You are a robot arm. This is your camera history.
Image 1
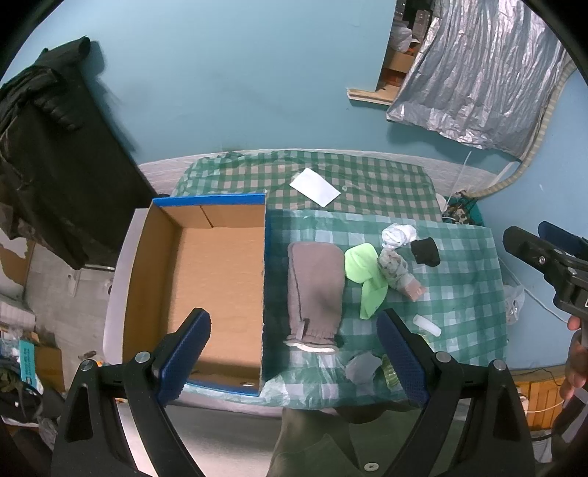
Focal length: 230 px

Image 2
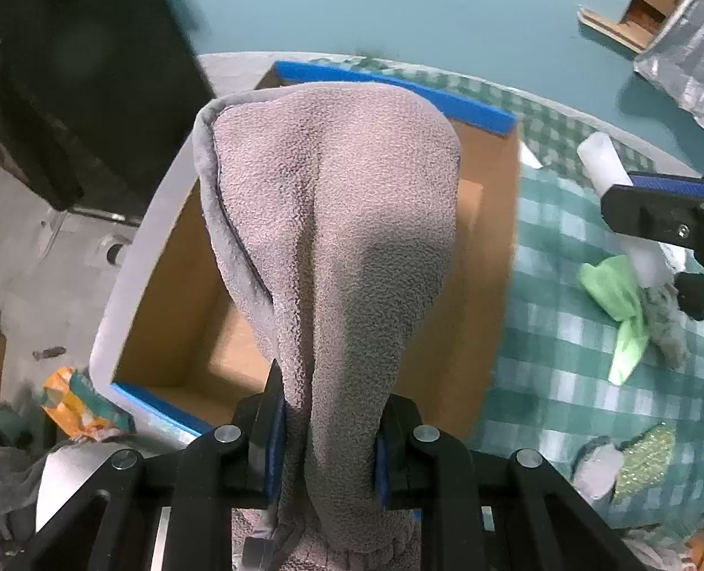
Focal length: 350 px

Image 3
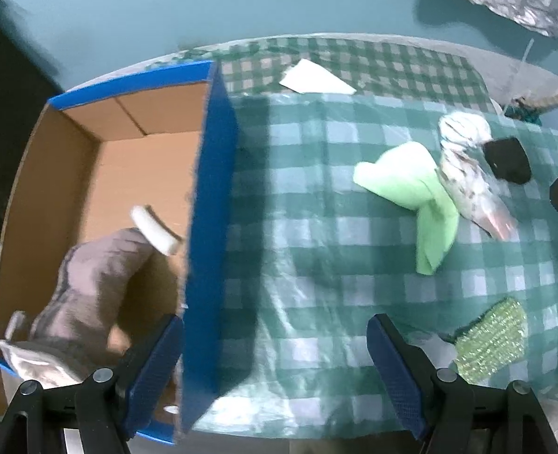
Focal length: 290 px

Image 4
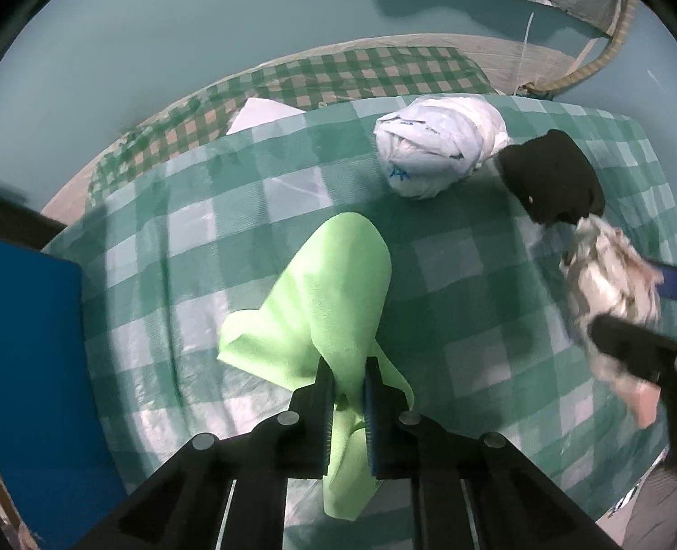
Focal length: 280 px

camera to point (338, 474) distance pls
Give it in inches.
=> 4.1 inches
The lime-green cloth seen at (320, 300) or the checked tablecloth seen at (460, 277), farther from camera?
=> The checked tablecloth
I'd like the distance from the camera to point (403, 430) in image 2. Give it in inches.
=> 3.3 inches
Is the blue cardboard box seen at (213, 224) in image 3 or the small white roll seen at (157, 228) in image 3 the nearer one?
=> The blue cardboard box
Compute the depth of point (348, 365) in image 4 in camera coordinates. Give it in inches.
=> 4.0 inches
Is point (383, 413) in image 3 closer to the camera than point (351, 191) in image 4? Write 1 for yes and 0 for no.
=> 0
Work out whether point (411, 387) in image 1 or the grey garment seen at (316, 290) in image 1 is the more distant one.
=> The grey garment seen at (316, 290) in image 1
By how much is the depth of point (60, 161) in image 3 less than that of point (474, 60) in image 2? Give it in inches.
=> 16.3 inches
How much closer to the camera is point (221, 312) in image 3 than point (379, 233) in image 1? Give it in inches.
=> 7.5 inches
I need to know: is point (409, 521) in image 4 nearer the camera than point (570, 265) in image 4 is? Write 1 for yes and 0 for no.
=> 0
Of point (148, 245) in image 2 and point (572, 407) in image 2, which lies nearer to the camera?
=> Point (572, 407) in image 2
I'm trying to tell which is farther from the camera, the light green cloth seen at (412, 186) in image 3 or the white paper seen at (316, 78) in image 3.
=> The white paper
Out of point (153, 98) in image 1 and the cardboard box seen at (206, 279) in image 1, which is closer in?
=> The cardboard box seen at (206, 279) in image 1
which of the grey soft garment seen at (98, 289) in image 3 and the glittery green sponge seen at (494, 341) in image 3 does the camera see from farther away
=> The glittery green sponge
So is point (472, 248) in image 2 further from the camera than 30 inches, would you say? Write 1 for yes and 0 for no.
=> 0
